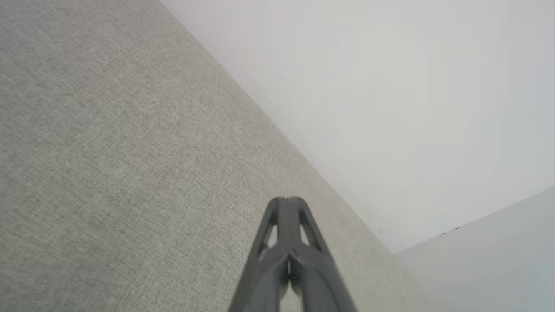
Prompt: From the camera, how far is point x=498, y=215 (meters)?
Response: Close to 0.755 m.

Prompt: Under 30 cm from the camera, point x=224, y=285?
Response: yes

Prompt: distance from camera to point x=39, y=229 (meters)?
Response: Roughly 0.149 m from the viewpoint.

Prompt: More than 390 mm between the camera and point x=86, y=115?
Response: no

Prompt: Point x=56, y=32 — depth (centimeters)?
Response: Maybe 22.1 cm.

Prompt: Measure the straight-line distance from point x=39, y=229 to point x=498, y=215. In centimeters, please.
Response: They're about 91.3 cm apart.

